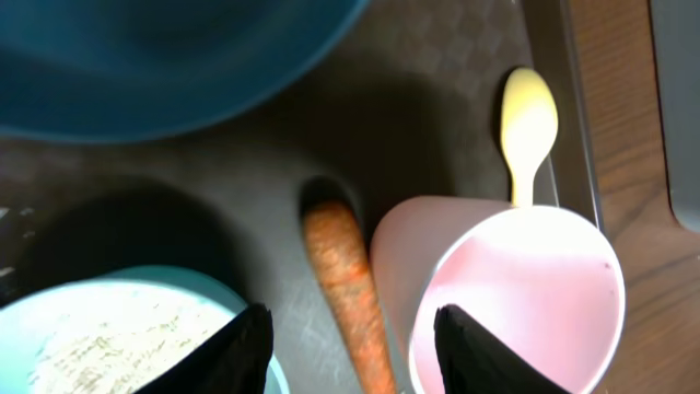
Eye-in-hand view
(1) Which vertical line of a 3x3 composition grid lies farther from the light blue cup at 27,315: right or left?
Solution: right
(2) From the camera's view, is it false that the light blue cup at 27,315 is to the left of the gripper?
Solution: no
